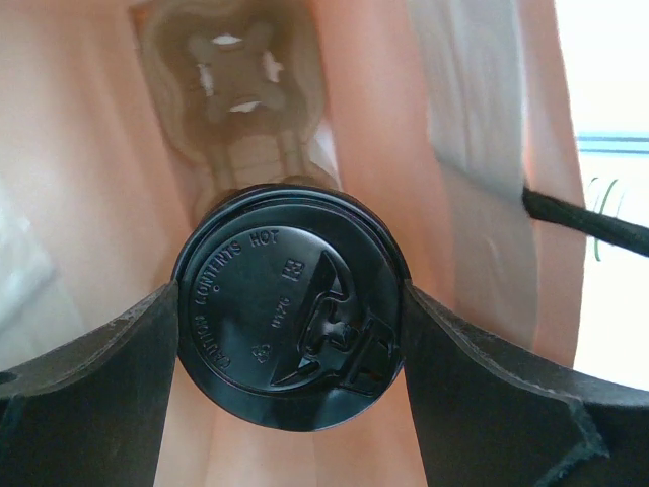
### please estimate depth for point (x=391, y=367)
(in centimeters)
~14.8 cm

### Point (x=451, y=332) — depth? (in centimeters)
~10.3 cm

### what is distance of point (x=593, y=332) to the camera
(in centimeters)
~68.2 cm

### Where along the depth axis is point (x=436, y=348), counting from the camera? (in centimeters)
~11.1 cm

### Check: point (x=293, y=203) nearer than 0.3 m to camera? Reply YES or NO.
YES

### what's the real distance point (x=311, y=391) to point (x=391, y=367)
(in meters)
~0.028 m

